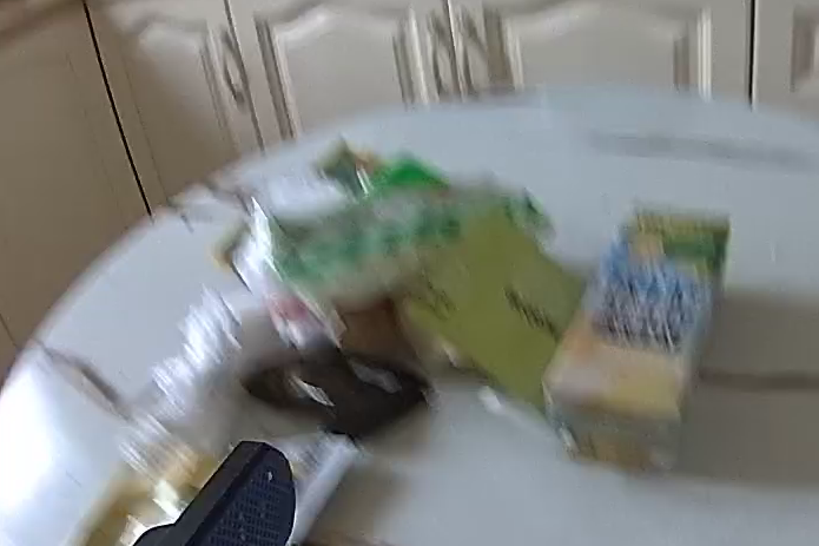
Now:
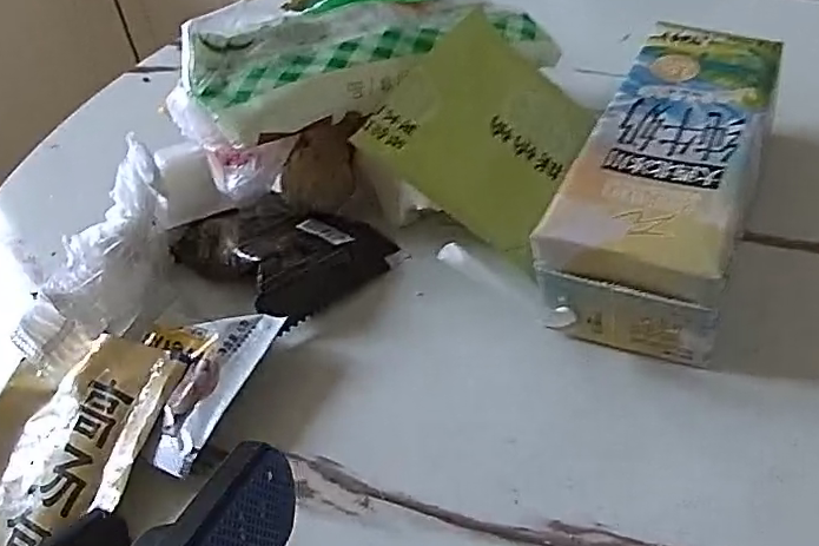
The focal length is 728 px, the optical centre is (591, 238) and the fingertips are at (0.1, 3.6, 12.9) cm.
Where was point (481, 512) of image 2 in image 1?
out of view
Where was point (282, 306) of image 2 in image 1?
[343, 430]
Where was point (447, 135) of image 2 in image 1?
[474, 304]
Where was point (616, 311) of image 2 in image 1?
[605, 437]
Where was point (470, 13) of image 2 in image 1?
[485, 202]
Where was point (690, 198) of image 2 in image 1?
[658, 354]
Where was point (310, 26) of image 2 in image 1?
[359, 210]
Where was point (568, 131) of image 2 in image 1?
[564, 297]
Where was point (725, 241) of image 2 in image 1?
[683, 385]
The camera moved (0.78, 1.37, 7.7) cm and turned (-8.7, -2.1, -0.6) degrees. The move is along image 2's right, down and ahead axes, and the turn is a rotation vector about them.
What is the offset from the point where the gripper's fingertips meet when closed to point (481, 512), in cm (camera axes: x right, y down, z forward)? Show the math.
Match in image 1: out of view, so can't triangulate
Depth ≈ 17.5 cm
Right of the camera ≈ -2.8 cm
Down from the camera ≈ 7.0 cm
Offset = (right, down, depth) - fingertips = (-2.8, 7.0, 17.5) - (0.1, 3.6, 12.9) = (-2.9, 3.4, 4.6) cm
Between the fingers? no
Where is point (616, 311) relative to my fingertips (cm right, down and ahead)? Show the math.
Match in image 1: (605, 437)
Lens distortion: small
With the camera's turn undone = (605, 437) rotated by (8.7, 2.1, 0.6) degrees = (630, 323)
Disparity in x = 630 - 616 = 14 px
Pixels from centre = 630 - 591 = 39 px
Depth = (focal length × move right - pixels from centre × move ahead) / disparity = (728 × 0.78 - 39 × 7.7) / 14 = (567.84 - 300.3) / 14 = 267.54 / 14 = 19.1 cm
Right of the camera = (x - centre x) × depth / focal length = (616 - 591) × 19.1 / 728 = 0.7 cm
Down from the camera = (y - centre y) × depth / focal length = (311 - 238) × 19.1 / 728 = 1.9 cm
Offset = (right, down, depth) - fingertips = (0.7, 1.9, 19.1) - (0.1, 3.6, 12.9) = (0.6, -1.7, 6.2) cm
Between the fingers? no
